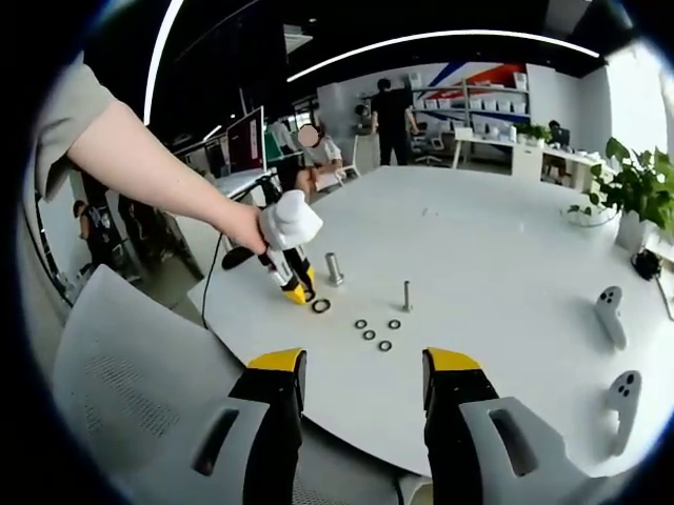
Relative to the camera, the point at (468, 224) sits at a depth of 53.4 centimetres.
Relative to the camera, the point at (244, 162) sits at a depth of 76.1 centimetres.
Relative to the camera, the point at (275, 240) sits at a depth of 29.4 centimetres.
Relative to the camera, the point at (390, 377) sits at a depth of 25.1 centimetres.
